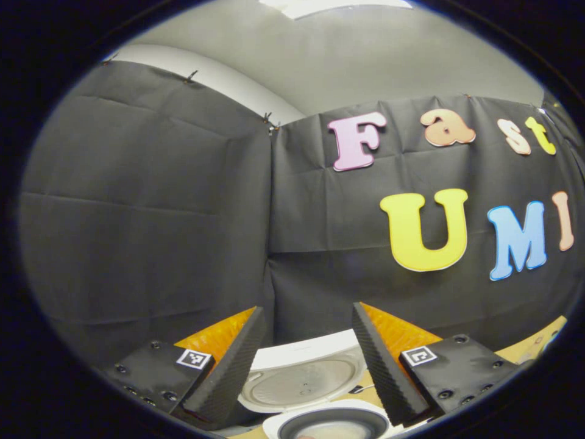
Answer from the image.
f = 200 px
Question: Find the depth of the spot at pixel <328, 226>. Report lengths in cm.
Answer: 83.2 cm

Question: So how far is the spot at pixel <216, 288> from the spot at pixel <272, 219>? Report lengths in cm.
Answer: 48.9 cm

Question: At what distance from the camera does the spot at pixel <276, 194> appear? Report lengths in cm.
Answer: 104.1 cm

Question: So how far away from us is the spot at pixel <206, 186> in this picture? Report lengths in cm.
Answer: 75.5 cm

